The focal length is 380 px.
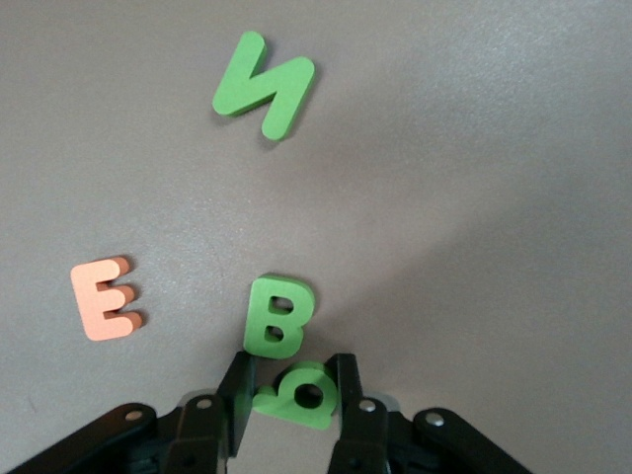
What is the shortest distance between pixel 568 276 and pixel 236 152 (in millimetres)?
140

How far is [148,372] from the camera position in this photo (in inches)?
6.32

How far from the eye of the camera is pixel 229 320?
0.16 metres

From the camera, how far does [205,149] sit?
15.0cm

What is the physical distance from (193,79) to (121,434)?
12.3 centimetres

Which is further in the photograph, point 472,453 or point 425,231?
point 425,231

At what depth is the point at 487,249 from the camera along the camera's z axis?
5.91 inches

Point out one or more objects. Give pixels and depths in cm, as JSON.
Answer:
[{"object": "green round letter", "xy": [304, 392], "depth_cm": 15.9}, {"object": "green zigzag letter", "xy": [264, 86], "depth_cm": 14.0}]

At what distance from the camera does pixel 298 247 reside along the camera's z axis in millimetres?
153

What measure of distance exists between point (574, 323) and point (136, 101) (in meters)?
0.20

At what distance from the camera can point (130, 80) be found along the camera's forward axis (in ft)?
0.49

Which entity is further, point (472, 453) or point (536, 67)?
point (536, 67)

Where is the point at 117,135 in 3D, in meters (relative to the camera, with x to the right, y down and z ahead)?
(-0.080, -0.042, 0.151)

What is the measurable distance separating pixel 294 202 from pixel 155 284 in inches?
2.62

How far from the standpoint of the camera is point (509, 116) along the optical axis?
0.14m

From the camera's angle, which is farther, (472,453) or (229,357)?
(229,357)

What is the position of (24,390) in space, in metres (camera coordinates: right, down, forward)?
(-0.127, 0.064, 0.164)

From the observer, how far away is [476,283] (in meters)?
0.15
